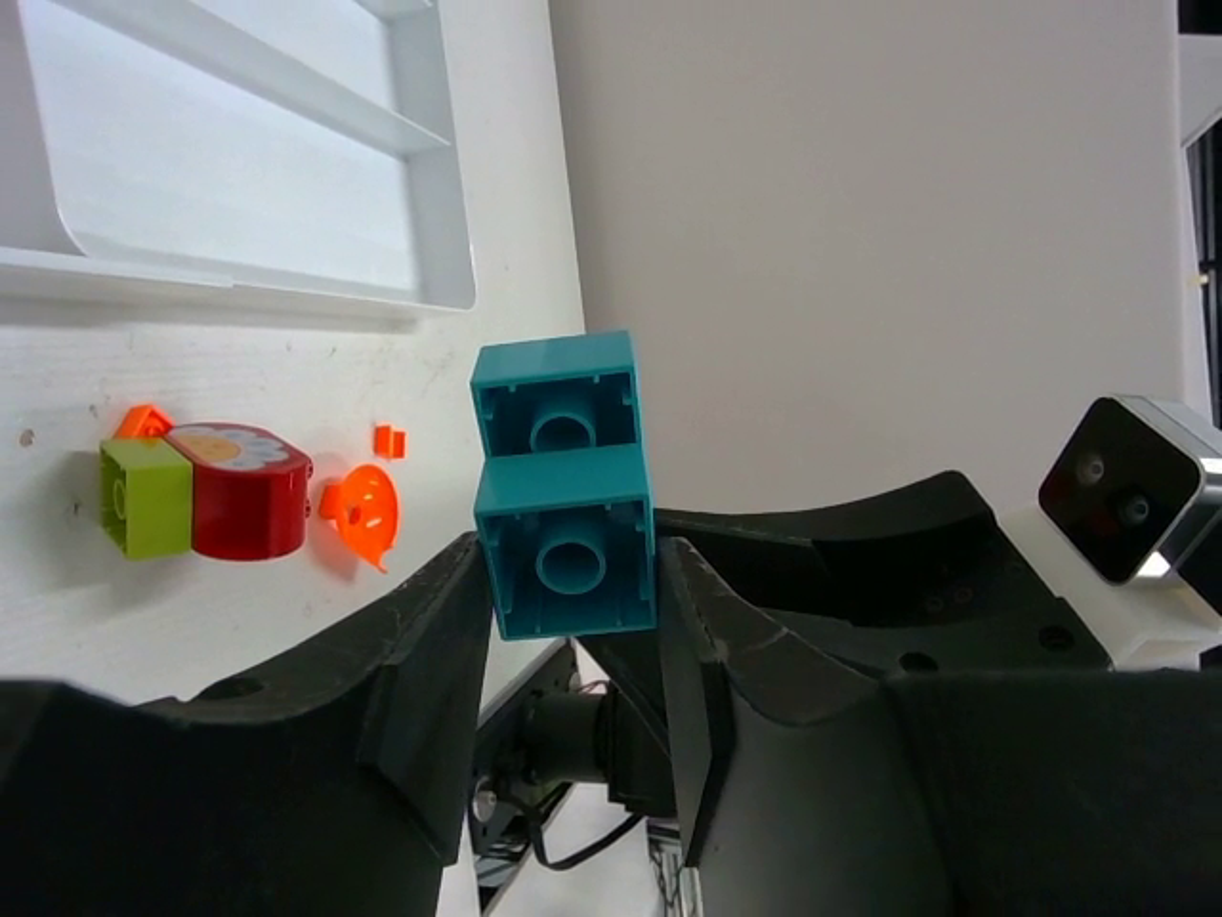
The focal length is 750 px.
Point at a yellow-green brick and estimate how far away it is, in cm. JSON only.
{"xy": [146, 472], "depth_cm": 23.4}
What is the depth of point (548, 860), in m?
0.573
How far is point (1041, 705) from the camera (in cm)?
3.3
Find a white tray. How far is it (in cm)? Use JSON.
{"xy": [239, 153], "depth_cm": 32.5}
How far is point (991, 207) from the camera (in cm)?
67.9
